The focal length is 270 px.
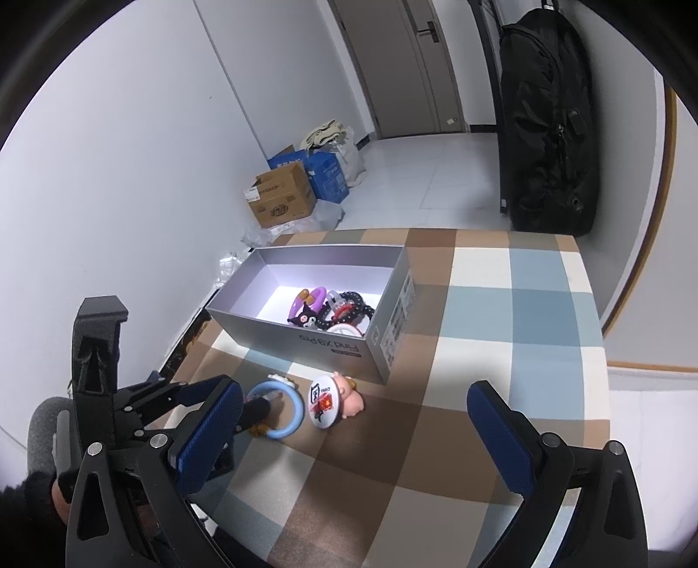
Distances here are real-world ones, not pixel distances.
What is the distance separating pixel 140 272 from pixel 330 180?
1.00 m

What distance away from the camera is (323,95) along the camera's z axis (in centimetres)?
154.0

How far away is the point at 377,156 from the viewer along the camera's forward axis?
1.85 metres

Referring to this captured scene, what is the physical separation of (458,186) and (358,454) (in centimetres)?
136.6

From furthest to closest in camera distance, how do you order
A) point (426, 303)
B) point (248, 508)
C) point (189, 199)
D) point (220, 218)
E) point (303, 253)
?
point (220, 218)
point (189, 199)
point (303, 253)
point (426, 303)
point (248, 508)

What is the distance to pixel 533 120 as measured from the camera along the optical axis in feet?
0.85

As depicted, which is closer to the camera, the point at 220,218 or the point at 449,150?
the point at 220,218

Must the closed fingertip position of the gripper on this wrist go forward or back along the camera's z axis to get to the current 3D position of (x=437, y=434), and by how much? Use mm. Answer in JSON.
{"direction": "forward", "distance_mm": 35}

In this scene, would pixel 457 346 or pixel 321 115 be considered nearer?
pixel 457 346

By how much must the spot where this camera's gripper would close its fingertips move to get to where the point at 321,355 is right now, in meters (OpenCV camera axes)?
(-0.028, 0.003, 0.074)

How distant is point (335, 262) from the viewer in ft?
0.86

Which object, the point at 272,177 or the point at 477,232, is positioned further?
the point at 272,177

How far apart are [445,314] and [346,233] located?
20.6 centimetres

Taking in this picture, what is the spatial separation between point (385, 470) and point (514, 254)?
244mm

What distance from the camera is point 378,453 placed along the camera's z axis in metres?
0.17

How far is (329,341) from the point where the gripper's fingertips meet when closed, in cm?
5.5

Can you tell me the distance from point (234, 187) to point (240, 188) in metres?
0.04

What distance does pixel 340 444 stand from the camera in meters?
0.18

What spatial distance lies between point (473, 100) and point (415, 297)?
233.2 centimetres

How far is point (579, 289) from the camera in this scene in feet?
0.63

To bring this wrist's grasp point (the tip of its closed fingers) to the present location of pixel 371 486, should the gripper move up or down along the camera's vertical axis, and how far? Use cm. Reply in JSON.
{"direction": "down", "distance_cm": 8.6}

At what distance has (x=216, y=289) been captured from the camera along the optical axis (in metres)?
1.06

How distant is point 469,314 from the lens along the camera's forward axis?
0.734 ft

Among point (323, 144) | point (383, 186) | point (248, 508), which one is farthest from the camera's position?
point (383, 186)

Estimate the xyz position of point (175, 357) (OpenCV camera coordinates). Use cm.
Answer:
(-72.4, 21.5, 88.4)

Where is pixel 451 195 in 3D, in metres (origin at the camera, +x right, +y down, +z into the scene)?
(0.463, -0.526, 1.175)

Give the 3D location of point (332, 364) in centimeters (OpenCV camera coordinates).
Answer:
(-1.9, 4.9, 21.1)
